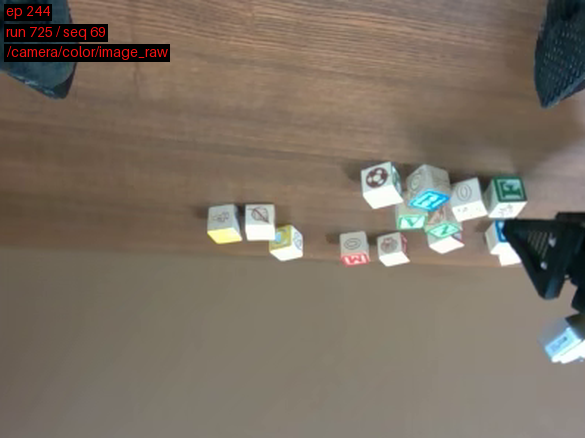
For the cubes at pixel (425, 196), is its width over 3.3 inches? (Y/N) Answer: N
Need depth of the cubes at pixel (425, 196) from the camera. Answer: That's 17.6 inches.
